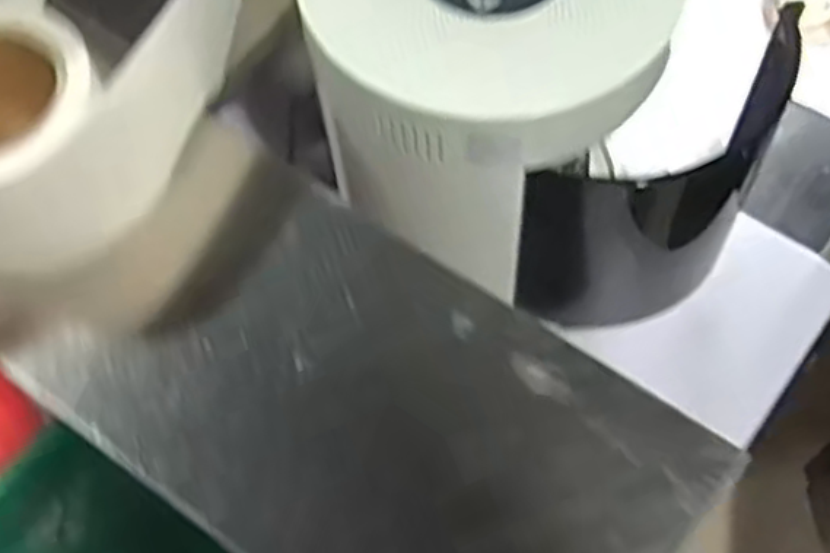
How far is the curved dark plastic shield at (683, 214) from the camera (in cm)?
72.5
